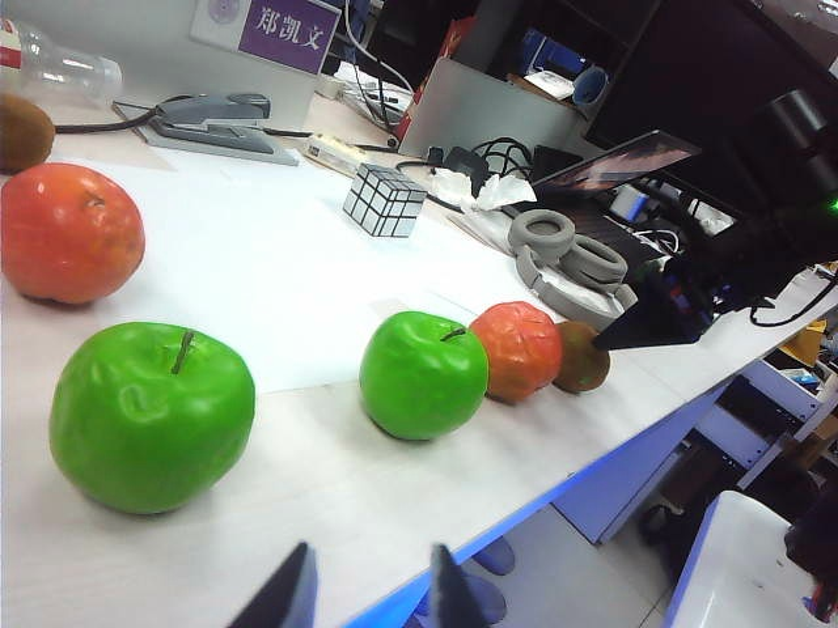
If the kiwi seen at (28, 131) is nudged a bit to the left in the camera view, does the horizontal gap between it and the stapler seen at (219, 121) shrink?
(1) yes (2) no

2

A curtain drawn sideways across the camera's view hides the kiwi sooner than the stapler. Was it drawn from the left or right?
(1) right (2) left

2

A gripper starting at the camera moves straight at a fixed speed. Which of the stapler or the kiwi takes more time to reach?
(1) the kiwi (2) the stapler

2

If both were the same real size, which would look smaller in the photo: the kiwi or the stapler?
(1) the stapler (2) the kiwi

1

